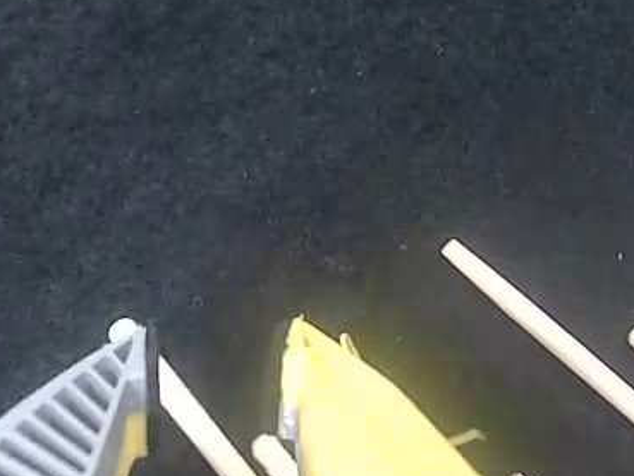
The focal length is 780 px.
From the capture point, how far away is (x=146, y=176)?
168mm

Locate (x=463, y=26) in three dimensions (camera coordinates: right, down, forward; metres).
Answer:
(0.035, -0.052, 0.197)

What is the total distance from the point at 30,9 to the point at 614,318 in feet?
0.494

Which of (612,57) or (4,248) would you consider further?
(612,57)

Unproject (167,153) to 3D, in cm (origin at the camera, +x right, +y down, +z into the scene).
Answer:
(-3.3, -1.9, 17.1)

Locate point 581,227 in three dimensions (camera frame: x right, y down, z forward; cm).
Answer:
(6.2, -0.2, 19.2)

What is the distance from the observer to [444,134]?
18.9 cm

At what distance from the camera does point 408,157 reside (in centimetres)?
18.5

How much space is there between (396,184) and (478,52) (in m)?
0.041

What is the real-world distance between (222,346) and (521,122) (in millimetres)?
91

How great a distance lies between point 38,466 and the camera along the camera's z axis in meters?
0.097

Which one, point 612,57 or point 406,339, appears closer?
point 406,339

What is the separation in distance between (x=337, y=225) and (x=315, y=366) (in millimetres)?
59

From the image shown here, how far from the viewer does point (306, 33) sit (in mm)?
186

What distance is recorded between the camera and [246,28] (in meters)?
0.182

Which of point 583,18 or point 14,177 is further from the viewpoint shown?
point 583,18

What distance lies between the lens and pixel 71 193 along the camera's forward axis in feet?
0.536

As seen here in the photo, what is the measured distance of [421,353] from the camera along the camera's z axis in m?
0.175

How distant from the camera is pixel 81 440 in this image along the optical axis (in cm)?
10.4

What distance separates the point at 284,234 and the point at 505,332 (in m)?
0.054

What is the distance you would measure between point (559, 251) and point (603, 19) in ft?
0.209
